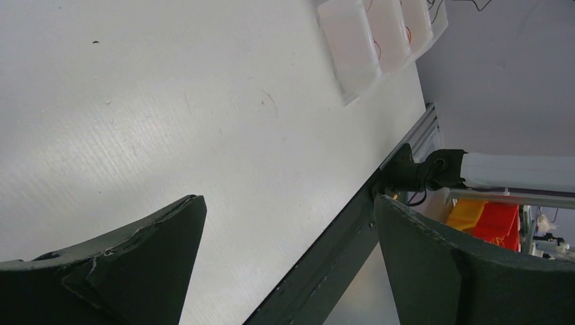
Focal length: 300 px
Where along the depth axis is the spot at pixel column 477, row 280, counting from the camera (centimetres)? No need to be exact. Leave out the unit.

7

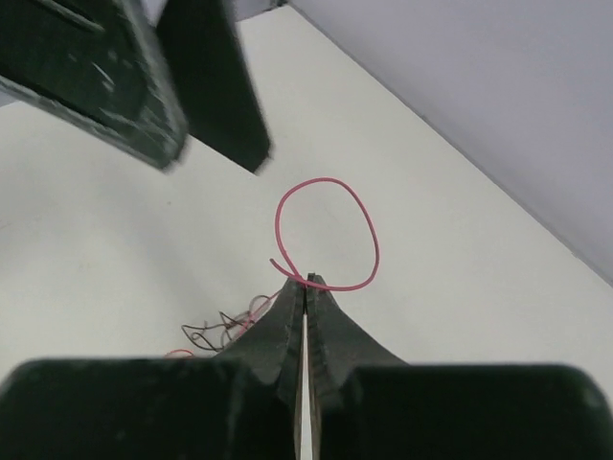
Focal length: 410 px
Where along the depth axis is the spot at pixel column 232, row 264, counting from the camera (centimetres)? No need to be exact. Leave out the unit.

53

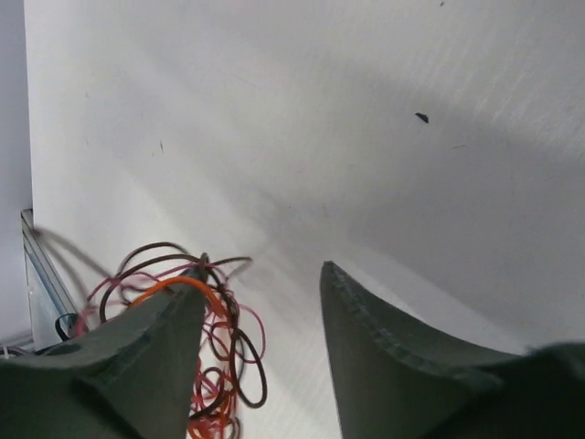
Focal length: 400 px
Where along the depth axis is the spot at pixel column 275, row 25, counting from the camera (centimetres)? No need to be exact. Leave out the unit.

17

